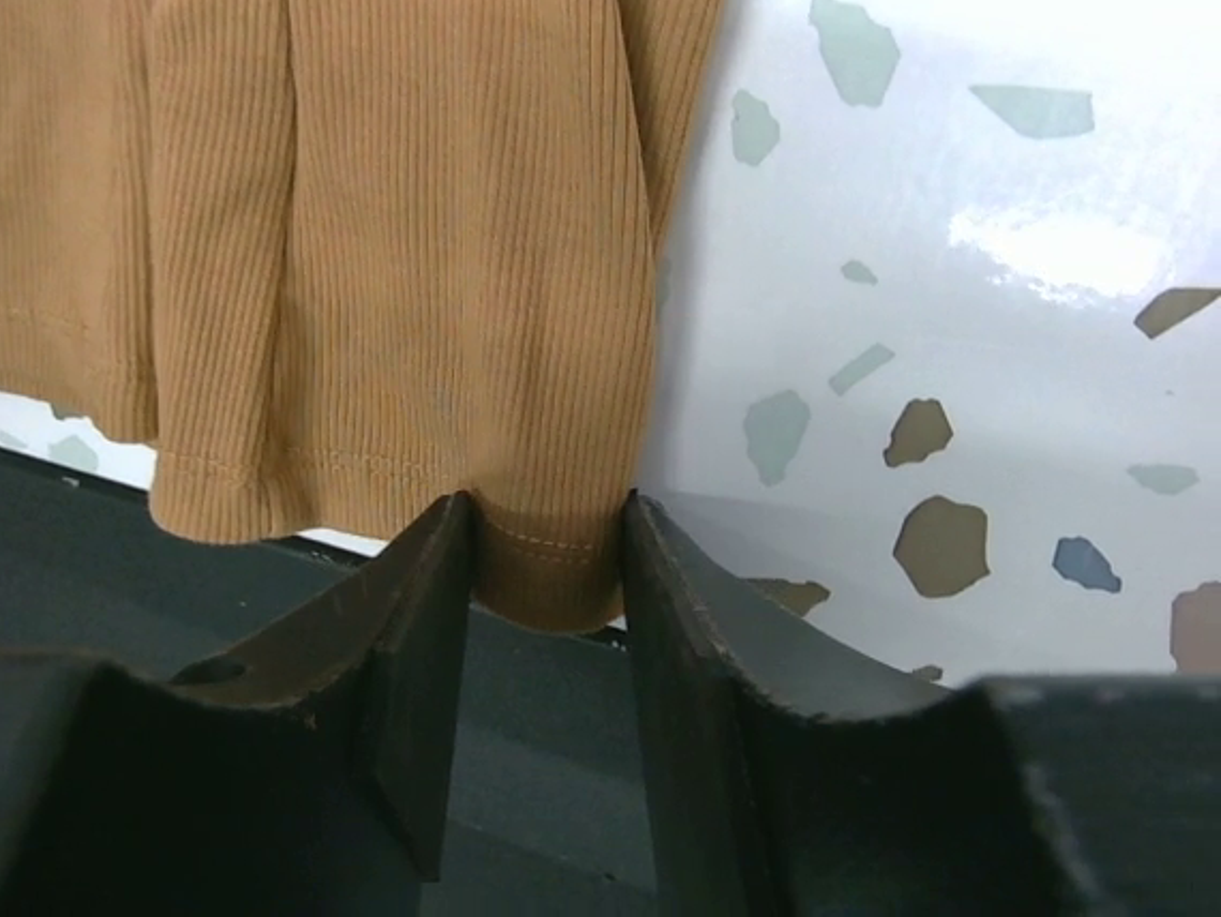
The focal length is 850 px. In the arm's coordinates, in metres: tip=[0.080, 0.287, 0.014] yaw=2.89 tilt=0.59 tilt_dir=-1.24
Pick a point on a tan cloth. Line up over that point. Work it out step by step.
Tan cloth: at (281, 183)
Going straight down, the gripper lands at: (544, 517)
Error right in the image ≈ -0.045 m
Error up in the image ≈ 0.057 m
Image right, in the arm's axes = (cos(yaw), sin(yaw)) = (cos(2.89), sin(2.89)) = (-0.969, 0.249)
Image up, in the arm's axes = (-sin(yaw), cos(yaw)) = (-0.249, -0.969)
Move = error right * image right + error up * image up = -0.045 * (-0.969, 0.249) + 0.057 * (-0.249, -0.969) = (0.029, -0.066) m
New position = tip + move = (0.080, 0.287) + (0.029, -0.066) = (0.109, 0.221) m
Distance to move = sqrt(0.029^2 + (-0.066)^2) = 0.072 m
Lined up already (within 0.02 m)? 0.072 >= 0.02, so no
